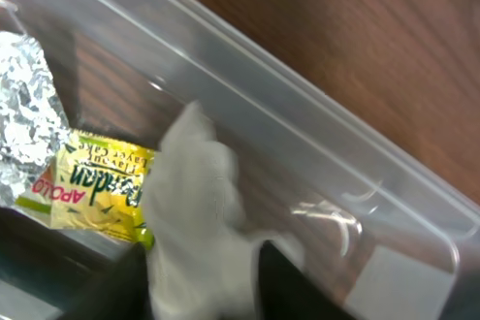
What left/right and up/down correction puts the crinkled yellow-silver snack wrapper at (5, 125) dead ahead of the jaws? I need it in mm. Reply in plain English.
The horizontal and vertical correction to target the crinkled yellow-silver snack wrapper at (5, 125) is 101 millimeters to the left and 11 millimeters up.
how far ahead along the gripper direction is the crinkled yellow-silver snack wrapper at (5, 125)
I need it in mm. Reply in plain English.
The approach-axis offset between the TCP and the crinkled yellow-silver snack wrapper at (5, 125) is 78 millimeters.
